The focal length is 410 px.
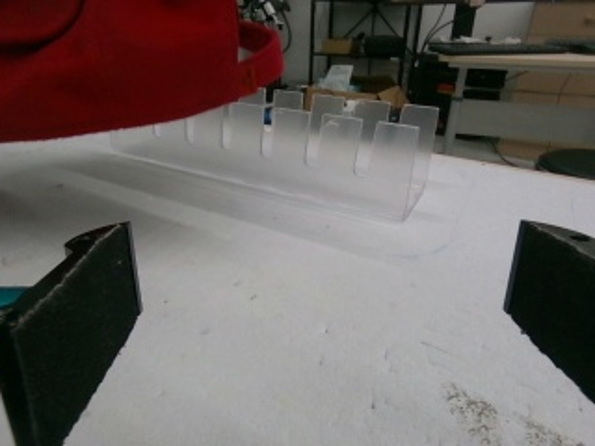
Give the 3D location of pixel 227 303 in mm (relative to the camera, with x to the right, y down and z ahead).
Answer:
(-36, 41, 205)

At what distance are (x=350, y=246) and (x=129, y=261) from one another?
18.4 centimetres

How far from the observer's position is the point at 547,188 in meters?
0.35

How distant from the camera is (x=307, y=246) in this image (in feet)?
0.84

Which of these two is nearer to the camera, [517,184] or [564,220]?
[564,220]

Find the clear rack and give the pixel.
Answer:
[304,140]

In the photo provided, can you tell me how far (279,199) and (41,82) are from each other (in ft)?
0.57

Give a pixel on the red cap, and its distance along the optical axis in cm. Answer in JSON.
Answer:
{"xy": [71, 64], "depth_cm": 19.1}

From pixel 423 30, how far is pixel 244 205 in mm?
3079

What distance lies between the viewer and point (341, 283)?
0.731 feet

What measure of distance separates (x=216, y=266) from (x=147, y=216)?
86 millimetres

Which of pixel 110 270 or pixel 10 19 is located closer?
pixel 110 270

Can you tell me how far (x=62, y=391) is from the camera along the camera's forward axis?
0.06 m

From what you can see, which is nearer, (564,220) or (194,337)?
(194,337)

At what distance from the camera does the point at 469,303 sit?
8.33 inches

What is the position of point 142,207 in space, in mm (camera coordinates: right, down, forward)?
(-117, -12, 298)

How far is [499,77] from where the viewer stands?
237.0cm

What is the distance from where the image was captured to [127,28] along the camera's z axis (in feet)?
0.63

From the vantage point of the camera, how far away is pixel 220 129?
13.05 inches
